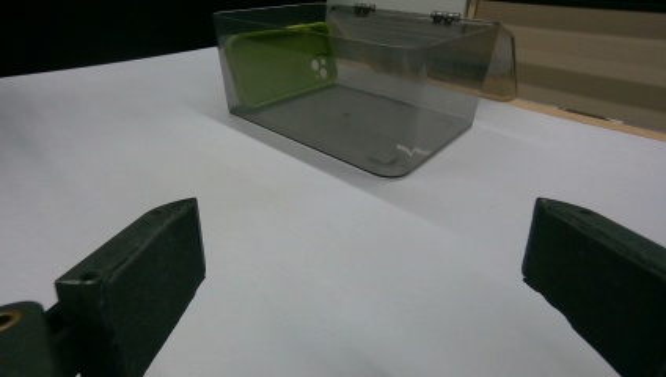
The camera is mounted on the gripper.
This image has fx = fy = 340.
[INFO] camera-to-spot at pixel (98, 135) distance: 321 millimetres
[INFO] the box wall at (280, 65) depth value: 286 millimetres
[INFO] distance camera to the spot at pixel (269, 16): 379 millimetres
